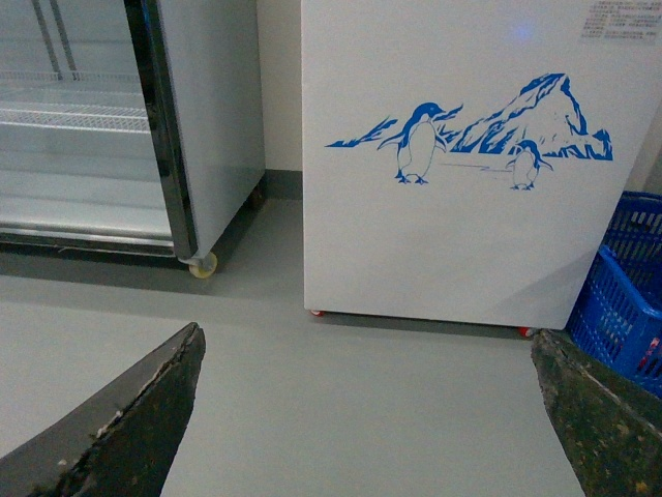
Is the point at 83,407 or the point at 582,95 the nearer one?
the point at 83,407

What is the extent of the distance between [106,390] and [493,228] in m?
0.691

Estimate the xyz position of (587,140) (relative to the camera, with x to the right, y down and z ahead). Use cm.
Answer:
(37.1, -16.5, 59.3)

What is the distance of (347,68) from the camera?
23.27 inches

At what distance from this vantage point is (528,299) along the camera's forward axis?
0.753 metres

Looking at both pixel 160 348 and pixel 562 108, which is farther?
pixel 562 108

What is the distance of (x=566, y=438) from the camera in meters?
0.086

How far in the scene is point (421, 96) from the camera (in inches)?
23.53

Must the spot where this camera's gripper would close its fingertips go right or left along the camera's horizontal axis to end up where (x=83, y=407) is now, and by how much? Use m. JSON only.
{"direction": "left", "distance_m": 0.051}

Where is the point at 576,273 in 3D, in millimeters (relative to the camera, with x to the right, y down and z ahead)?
(429, 34, 714)

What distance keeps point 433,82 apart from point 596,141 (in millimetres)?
251

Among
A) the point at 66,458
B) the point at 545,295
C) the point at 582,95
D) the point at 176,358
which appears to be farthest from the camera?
the point at 545,295

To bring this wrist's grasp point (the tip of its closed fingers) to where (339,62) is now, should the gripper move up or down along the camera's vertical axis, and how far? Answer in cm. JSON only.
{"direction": "up", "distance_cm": 29.6}

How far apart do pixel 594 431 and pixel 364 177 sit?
2.025 feet

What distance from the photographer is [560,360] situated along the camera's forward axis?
0.088 metres

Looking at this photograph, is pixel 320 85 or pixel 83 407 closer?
pixel 83 407

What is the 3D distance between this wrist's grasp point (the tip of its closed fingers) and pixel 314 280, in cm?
69.3

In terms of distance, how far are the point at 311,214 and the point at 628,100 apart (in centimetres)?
49.0

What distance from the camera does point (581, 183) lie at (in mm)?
627

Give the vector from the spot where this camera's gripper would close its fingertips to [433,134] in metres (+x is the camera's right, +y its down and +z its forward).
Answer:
(0.147, -0.203, 0.521)

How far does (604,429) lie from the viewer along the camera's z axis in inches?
3.01

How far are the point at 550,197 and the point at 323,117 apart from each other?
0.377 meters

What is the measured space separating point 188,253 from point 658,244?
0.960m

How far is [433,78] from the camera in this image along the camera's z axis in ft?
1.917

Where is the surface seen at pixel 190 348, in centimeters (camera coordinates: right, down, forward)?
(-3.1, 2.1, 9.1)

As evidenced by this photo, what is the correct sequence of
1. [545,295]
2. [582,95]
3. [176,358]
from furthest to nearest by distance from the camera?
[545,295] > [582,95] > [176,358]

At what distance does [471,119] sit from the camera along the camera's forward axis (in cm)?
60.4
